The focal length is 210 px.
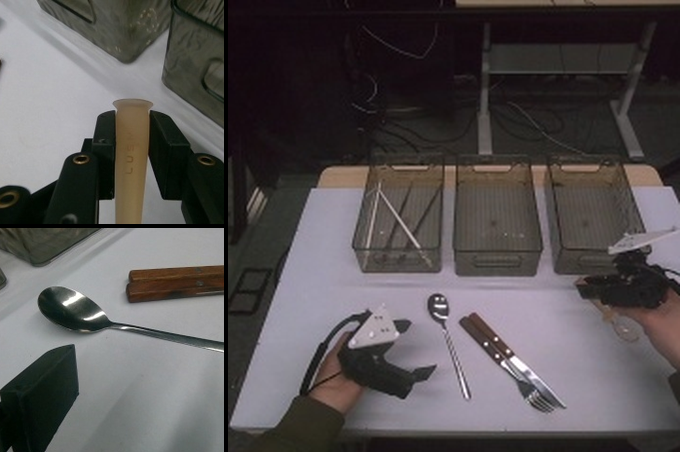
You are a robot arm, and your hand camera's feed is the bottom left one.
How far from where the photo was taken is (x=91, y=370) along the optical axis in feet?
0.47

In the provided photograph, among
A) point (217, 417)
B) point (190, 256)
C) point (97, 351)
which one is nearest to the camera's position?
point (217, 417)

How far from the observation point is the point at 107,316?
0.17 metres

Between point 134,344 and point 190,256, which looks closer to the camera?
point 134,344

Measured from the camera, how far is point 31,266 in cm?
21.7

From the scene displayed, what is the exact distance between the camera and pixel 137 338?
0.15 m

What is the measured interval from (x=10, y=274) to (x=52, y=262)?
0.04 meters

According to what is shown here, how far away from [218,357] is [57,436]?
4.44 inches

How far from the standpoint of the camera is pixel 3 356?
0.515 ft

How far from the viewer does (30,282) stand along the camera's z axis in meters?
0.20

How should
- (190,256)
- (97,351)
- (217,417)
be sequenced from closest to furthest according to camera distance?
(217,417), (97,351), (190,256)

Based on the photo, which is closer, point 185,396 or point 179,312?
point 185,396

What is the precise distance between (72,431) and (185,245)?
214mm

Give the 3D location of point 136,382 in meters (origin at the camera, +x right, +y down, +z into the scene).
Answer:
(0.016, 0.027, 0.135)

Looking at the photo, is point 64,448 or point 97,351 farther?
point 97,351

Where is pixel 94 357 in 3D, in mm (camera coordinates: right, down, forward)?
(-12, 12, 149)

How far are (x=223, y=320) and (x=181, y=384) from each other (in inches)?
2.68

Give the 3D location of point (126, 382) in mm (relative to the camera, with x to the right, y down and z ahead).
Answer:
(9, 27, 136)

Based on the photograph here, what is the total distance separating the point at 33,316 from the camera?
17.7 centimetres

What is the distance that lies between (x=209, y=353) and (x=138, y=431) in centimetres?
7.3

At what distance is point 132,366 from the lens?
142mm

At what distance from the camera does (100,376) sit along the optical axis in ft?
0.46

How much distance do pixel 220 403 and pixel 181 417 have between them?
2.6 cm
